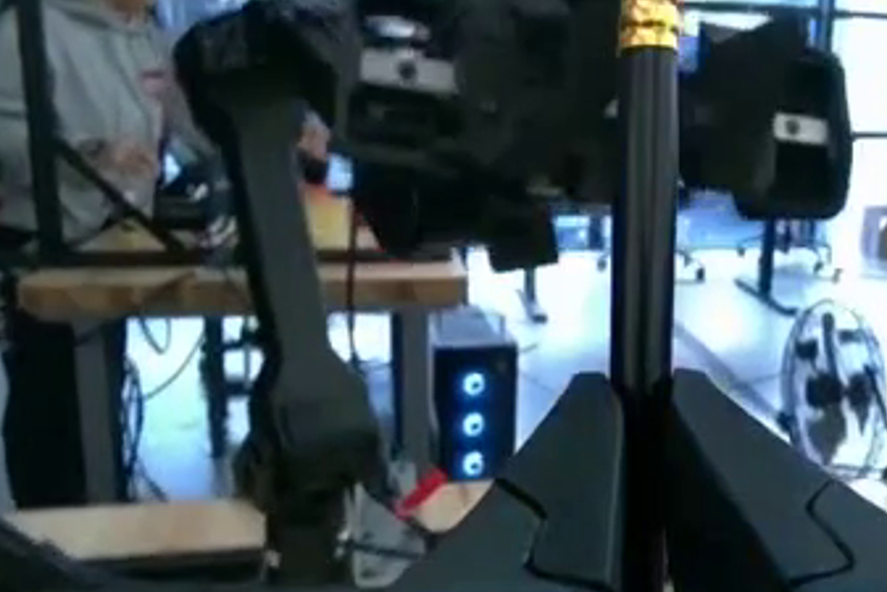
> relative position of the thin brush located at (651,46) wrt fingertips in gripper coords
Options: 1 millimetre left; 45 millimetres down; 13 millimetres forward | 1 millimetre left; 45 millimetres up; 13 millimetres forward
1 millimetre left; 45 millimetres up; 13 millimetres forward
